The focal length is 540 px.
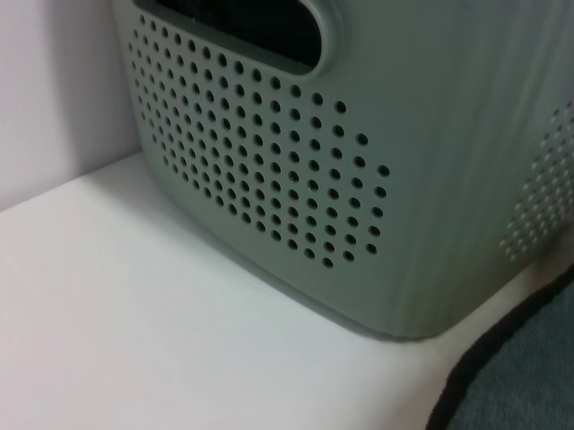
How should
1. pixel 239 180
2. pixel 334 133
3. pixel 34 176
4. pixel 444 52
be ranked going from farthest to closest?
pixel 34 176
pixel 239 180
pixel 334 133
pixel 444 52

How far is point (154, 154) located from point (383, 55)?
18.5 centimetres

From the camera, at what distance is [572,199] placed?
282mm

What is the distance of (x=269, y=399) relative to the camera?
0.24 metres

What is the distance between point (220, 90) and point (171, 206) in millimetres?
121

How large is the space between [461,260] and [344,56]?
0.10 metres

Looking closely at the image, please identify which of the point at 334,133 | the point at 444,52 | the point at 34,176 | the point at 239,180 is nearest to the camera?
the point at 444,52

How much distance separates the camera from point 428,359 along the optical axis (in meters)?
0.26

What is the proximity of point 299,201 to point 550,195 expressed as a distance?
0.12m

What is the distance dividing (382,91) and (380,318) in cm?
11.5

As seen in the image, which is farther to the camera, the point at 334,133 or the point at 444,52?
the point at 334,133

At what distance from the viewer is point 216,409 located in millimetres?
241

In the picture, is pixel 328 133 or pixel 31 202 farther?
pixel 31 202

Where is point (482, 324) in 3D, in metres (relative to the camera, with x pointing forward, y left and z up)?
(0.278, -0.102, -0.054)

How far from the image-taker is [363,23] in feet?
0.59

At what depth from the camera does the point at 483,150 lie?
0.637 feet

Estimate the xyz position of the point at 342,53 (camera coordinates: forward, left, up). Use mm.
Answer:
(192, -21, 58)

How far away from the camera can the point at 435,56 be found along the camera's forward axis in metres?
0.17

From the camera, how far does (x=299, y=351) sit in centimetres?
26.5

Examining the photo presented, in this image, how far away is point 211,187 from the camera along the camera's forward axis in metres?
0.29

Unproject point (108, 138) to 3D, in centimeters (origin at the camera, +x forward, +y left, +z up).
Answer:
(37.2, 11.7, 5.4)

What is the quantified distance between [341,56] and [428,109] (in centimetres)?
3.6

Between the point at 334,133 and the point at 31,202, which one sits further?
the point at 31,202
